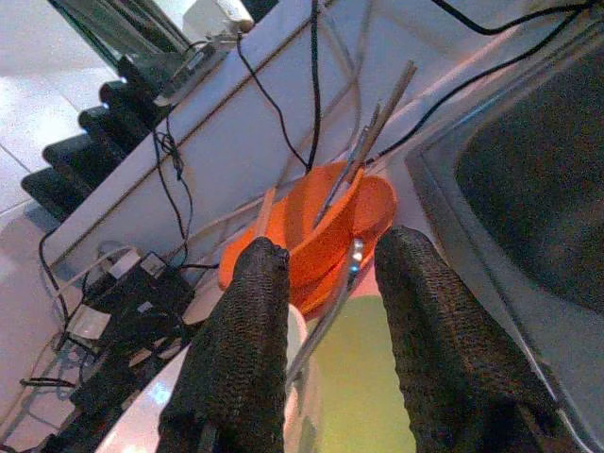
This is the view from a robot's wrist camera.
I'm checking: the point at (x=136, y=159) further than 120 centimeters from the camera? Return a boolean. false
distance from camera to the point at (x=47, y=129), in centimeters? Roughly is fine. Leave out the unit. 82
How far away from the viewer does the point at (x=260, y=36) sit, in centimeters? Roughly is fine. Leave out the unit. 45
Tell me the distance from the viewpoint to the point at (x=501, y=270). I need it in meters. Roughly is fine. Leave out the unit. 0.21
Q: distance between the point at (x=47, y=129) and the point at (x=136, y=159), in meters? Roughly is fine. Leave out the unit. 0.44
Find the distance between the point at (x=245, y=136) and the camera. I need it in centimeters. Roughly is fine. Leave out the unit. 51
